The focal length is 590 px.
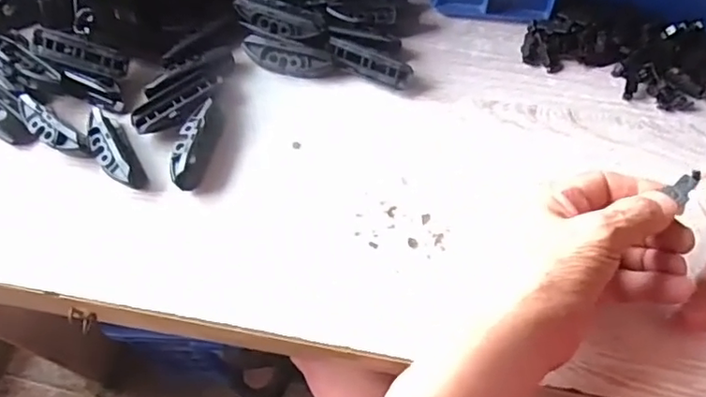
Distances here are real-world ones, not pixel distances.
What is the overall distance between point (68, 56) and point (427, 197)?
28.8 cm

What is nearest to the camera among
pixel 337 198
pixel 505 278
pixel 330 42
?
pixel 505 278

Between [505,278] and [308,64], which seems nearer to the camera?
[505,278]

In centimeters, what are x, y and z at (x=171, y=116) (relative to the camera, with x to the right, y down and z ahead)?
(-13.2, -6.0, 42.7)

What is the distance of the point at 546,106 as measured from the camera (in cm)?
43.4

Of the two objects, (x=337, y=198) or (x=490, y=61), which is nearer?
(x=337, y=198)

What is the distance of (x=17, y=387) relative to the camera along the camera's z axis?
111.0cm

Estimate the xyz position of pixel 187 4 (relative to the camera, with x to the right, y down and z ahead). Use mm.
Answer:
(-133, -156, 471)

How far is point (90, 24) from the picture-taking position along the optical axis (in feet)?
1.430

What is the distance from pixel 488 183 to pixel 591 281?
13.4 cm

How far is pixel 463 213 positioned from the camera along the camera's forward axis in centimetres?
39.4

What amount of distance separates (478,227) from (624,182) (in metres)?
0.094

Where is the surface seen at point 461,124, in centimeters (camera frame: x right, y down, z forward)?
(7.9, -5.5, 42.9)

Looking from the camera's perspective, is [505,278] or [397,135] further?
[397,135]

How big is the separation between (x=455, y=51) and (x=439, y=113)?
63mm

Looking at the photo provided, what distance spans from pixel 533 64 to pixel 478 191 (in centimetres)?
12.2

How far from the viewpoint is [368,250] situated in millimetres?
386

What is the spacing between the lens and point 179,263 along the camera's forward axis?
39.0cm

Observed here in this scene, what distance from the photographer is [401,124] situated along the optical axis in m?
0.430

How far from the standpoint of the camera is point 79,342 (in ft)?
3.215

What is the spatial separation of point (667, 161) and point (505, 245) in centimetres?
13.5

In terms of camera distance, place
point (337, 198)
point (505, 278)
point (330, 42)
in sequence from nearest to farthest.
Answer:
point (505, 278)
point (337, 198)
point (330, 42)

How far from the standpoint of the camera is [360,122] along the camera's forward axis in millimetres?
433
